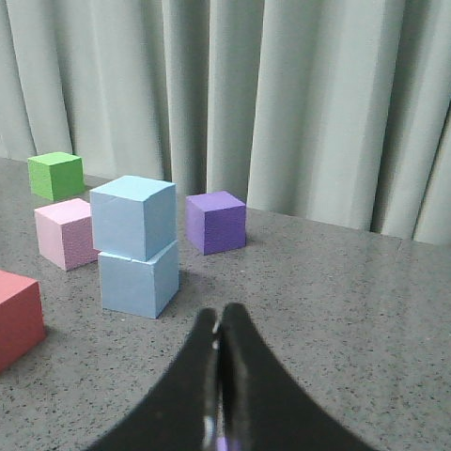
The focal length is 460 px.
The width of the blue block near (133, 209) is 8.0 centimeters.
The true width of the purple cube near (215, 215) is 7.7 centimeters.
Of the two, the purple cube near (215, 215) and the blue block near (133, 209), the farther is the purple cube.
